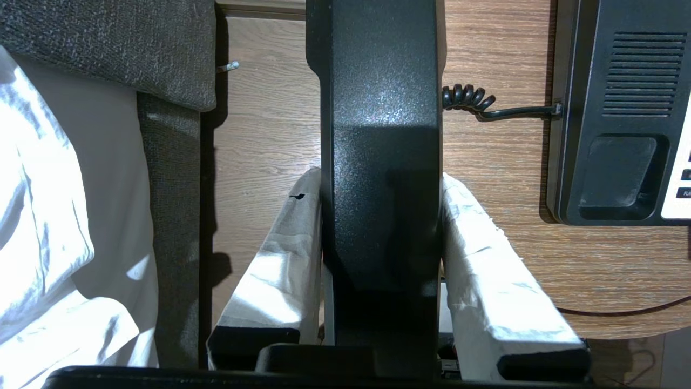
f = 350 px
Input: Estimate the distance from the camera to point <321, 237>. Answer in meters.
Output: 0.091 m
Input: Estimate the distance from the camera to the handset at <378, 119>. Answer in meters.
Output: 0.089 m
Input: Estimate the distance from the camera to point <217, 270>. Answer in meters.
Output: 0.886 m
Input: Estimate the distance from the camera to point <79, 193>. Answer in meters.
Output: 0.324 m
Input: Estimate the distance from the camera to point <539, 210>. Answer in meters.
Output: 0.274 m
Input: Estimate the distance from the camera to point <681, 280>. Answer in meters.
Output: 0.282 m
